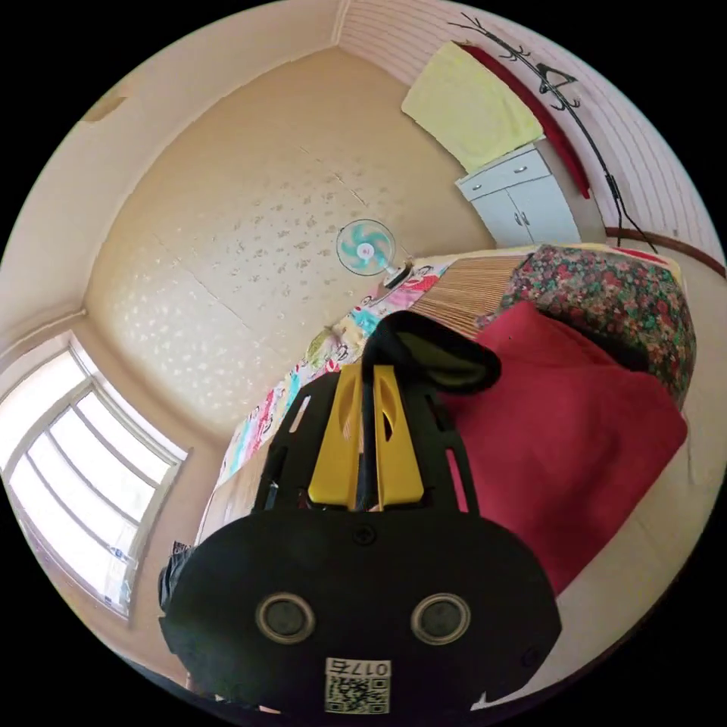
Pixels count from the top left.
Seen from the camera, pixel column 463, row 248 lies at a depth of 1.7 metres.
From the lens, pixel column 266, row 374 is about 2.0 metres away.
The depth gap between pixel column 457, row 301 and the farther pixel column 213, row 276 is 0.8 metres.
